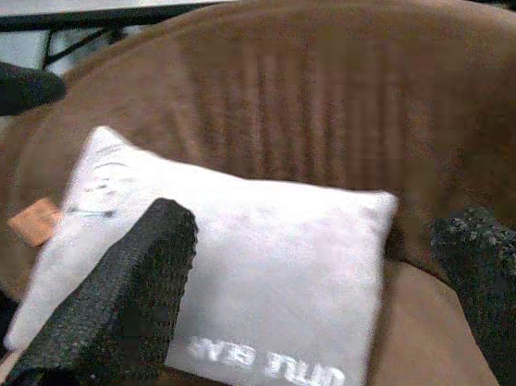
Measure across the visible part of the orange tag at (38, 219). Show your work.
Actual size ≈ 5.8 cm
Edge pixels: (21, 237), (54, 204)
Size in the image = √((54 - 21)² + (237 - 204)²) = 47 px
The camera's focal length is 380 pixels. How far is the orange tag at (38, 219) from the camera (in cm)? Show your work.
Distance = focal length · actual size / size in the image = 380 · 5.8 / 47 = 46.9 cm
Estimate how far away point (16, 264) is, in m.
0.488
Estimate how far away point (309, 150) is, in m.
0.561
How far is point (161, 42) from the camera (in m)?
0.558
